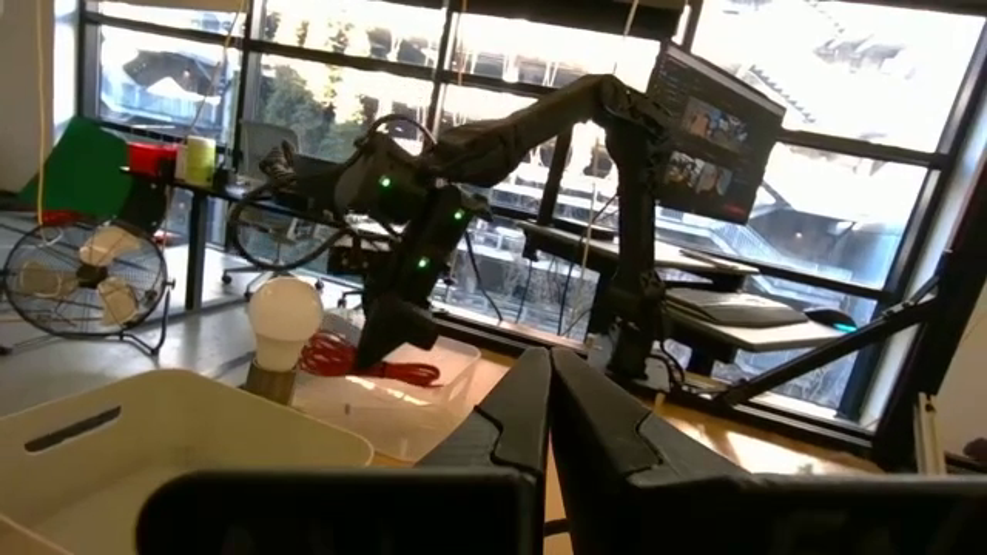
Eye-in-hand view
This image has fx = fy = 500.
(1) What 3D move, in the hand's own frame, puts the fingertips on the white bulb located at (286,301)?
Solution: 7.3 inches left / 3.9 inches down / 11.0 inches forward
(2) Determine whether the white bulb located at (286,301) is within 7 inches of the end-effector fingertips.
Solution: No
